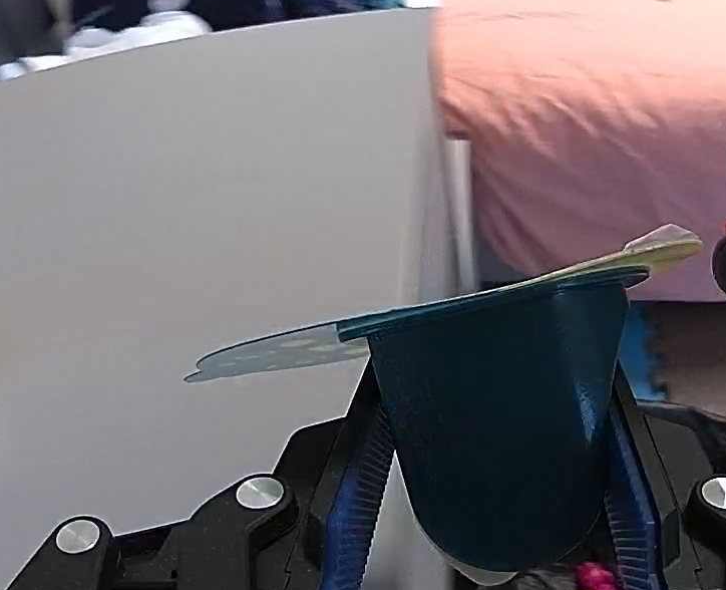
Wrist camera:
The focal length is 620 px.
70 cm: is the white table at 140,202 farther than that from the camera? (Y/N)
N
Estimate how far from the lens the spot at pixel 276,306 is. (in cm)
25.1
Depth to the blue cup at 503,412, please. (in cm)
9.5
